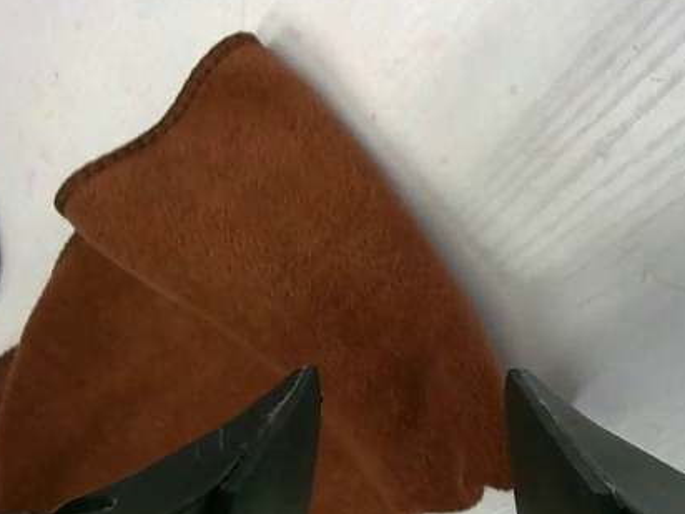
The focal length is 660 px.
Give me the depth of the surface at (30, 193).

29.9 centimeters

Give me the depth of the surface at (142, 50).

25.3 centimeters

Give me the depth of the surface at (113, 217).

21.9 centimeters

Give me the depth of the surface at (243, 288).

21.1 centimeters

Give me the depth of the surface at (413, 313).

19.2 centimeters

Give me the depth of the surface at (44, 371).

28.1 centimeters

